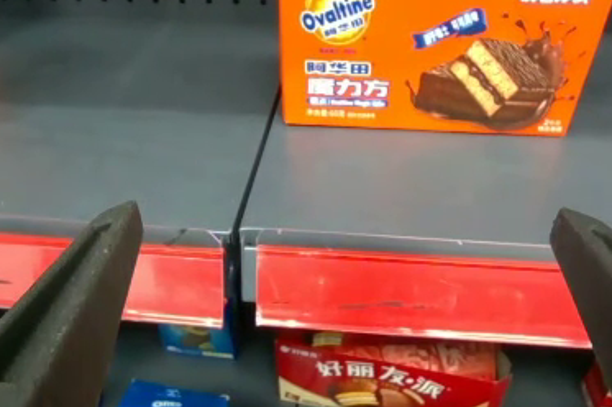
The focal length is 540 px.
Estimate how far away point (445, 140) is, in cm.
31.3
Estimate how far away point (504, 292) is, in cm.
24.8
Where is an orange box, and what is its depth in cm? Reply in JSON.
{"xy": [448, 33], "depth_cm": 28.1}
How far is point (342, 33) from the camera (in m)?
0.29
